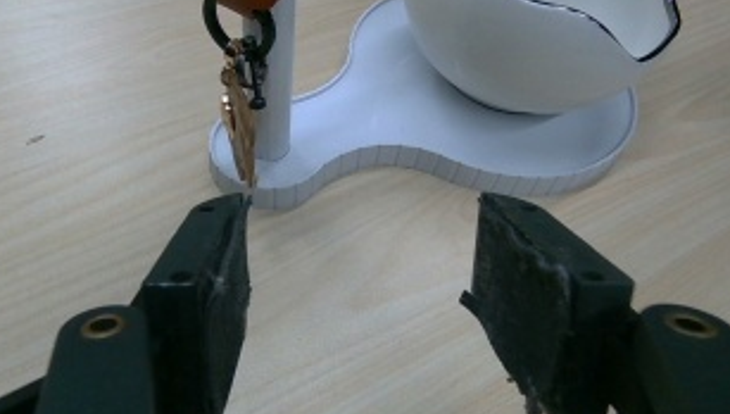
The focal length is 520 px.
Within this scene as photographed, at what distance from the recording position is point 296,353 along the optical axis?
0.655 feet

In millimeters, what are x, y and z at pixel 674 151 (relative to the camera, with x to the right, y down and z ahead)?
(176, -32, 309)

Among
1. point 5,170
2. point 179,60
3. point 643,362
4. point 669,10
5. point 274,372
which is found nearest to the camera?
point 643,362

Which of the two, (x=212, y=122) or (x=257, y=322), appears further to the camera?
(x=212, y=122)

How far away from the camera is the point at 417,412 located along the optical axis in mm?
195

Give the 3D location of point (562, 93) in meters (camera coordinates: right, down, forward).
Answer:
(0.088, -0.051, 0.239)

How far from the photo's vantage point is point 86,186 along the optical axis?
0.744 ft

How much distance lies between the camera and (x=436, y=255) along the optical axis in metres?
0.238

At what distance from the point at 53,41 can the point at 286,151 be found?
0.540ft

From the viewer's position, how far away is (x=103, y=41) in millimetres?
287

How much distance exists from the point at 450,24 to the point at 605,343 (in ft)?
0.620

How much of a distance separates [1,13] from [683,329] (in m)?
0.364

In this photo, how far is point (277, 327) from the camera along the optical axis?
205 millimetres

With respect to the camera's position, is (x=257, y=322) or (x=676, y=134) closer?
(x=257, y=322)

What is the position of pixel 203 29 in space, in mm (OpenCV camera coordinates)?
(-100, -109, 307)

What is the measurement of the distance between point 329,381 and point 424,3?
0.570 feet

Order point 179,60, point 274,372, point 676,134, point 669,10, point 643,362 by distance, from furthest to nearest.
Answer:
point 676,134
point 179,60
point 669,10
point 274,372
point 643,362

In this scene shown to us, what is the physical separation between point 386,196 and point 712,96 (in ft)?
0.796

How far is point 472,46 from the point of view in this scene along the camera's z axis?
0.234 meters

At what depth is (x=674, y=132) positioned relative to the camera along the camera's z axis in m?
0.320

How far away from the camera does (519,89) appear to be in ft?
0.794

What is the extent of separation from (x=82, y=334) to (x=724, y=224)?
1.014 feet
